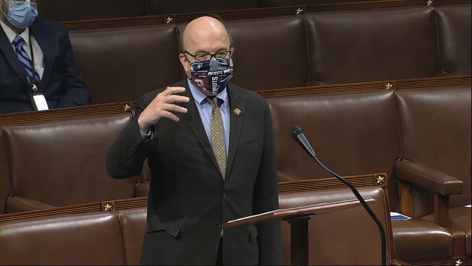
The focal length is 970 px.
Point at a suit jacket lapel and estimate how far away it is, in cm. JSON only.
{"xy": [197, 121], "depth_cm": 312.5}
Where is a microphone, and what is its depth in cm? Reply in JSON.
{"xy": [302, 140], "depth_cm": 293.3}
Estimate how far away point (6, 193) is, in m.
3.952
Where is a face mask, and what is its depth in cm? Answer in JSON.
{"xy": [211, 74], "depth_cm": 308.9}
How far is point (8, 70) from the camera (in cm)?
439.7
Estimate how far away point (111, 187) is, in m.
4.072
